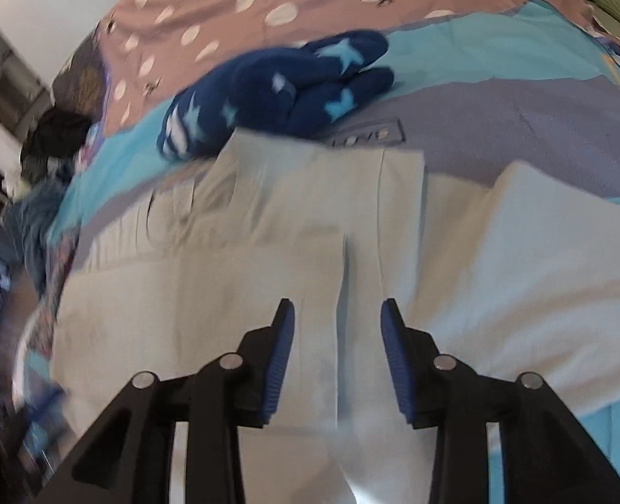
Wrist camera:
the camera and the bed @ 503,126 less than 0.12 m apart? no
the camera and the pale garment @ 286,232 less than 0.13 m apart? no
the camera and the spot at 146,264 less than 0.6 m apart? yes
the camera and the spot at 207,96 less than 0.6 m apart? yes
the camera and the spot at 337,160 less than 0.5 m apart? yes
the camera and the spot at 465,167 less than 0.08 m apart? no
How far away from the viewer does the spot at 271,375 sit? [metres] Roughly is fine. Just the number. 0.08
